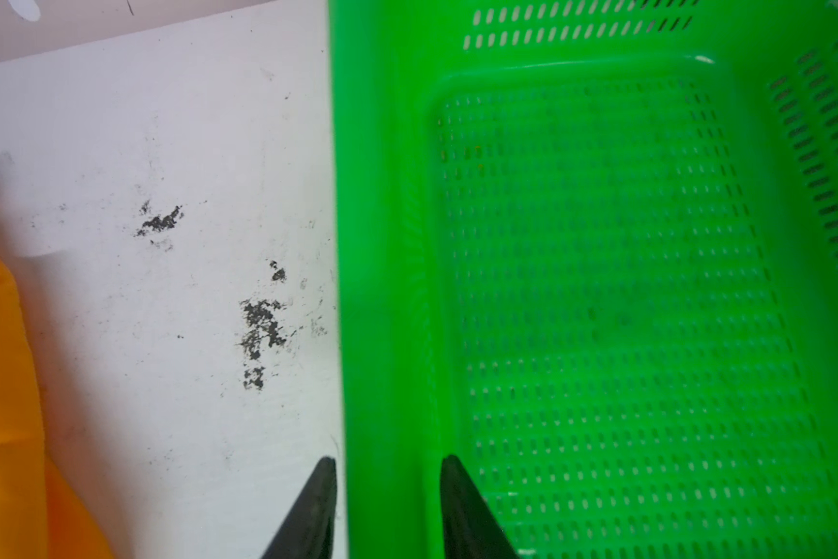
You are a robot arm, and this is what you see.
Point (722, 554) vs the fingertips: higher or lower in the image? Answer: lower
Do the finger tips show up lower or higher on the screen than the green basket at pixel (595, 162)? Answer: lower
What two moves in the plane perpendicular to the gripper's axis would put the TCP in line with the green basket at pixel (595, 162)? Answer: right 12.2 centimetres, then up 6.2 centimetres
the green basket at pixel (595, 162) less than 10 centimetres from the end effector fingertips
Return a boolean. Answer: false
